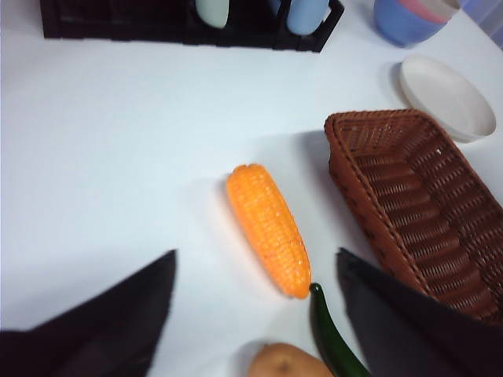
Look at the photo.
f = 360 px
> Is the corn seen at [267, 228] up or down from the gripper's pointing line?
In gripper coordinates, pointing straight at the corn seen at [267, 228] requires the gripper to move down.
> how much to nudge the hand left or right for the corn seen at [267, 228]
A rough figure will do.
I'd say 1 centimetre to the right.
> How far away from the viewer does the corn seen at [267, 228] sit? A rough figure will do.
The camera is 32 centimetres from the corn seen at [267, 228].
